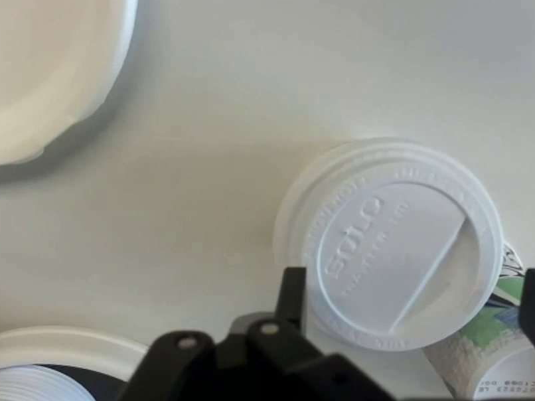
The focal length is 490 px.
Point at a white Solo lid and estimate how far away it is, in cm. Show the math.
Position in the image: (388, 226)
Edge pixels: (330, 151), (451, 332)
Size in the image = sqrt((451 - 330)^2 + (332 - 151)^2) = 218 px
True size: about 8.6 cm
Depth = focal length * true size / size in the image = 490 * 8.6 / 218 = 19.3 cm
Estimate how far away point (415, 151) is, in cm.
18.0
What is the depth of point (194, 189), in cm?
30.2
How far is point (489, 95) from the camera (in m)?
0.29
